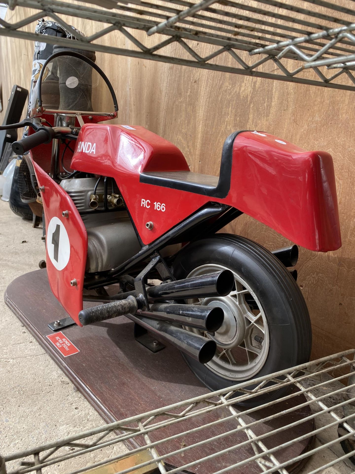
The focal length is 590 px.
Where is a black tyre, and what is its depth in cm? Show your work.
Position in the image: (249, 314)
Endpoints: (223, 234), (274, 399)
Size in the image = sqrt((274 - 223)^2 + (399 - 234)^2) = 173 px
Physical size: about 30.3 cm
Depth = focal length * physical size / size in the image = 590 * 30.3 / 173 = 103.3 cm
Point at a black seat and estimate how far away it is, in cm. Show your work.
Position in the image: (198, 178)
Endpoints: (140, 181), (231, 168)
Size in the image = sqrt((231 - 140)^2 + (181 - 168)^2) = 92 px
Physical size: about 16.5 cm
Depth = focal length * physical size / size in the image = 590 * 16.5 / 92 = 105.8 cm
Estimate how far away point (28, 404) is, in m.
1.122
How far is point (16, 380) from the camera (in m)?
1.191
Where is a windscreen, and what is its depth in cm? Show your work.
Position in the image: (73, 88)
Endpoints: (37, 84), (112, 96)
Size in the image = sqrt((112 - 37)^2 + (96 - 84)^2) = 76 px
Physical size: about 22.5 cm
Depth = focal length * physical size / size in the image = 590 * 22.5 / 76 = 174.7 cm
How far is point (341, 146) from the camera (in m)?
1.193
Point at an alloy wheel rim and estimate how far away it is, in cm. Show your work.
Position in the image: (236, 330)
Endpoints: (222, 265), (246, 379)
Size in the image = sqrt((246 - 222)^2 + (379 - 265)^2) = 116 px
Physical size: about 21.2 cm
Depth = focal length * physical size / size in the image = 590 * 21.2 / 116 = 107.8 cm
